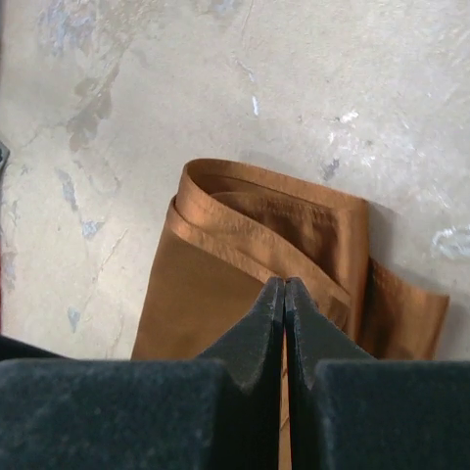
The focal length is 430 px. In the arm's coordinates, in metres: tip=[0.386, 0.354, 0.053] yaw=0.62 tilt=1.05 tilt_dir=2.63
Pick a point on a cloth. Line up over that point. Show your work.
Cloth: pixel (258, 225)
Where the gripper would land: (319, 280)
Gap right in the image ~ -0.020 m
Gap up in the image ~ 0.022 m
Image right, in the arm's axes = (cos(yaw), sin(yaw)) = (cos(0.62), sin(0.62)) = (0.814, 0.581)
Image up, in the arm's axes = (-sin(yaw), cos(yaw)) = (-0.581, 0.814)
Move = gap right * image right + gap up * image up = -0.020 * (0.814, 0.581) + 0.022 * (-0.581, 0.814) = (-0.029, 0.006) m
Goal = tip + move = (0.386, 0.354) + (-0.029, 0.006) = (0.357, 0.360) m
Distance to move = sqrt((-0.029)**2 + 0.006**2) = 0.030 m
Lined up before the move (within 0.02 m)? 0.030 >= 0.02, so no
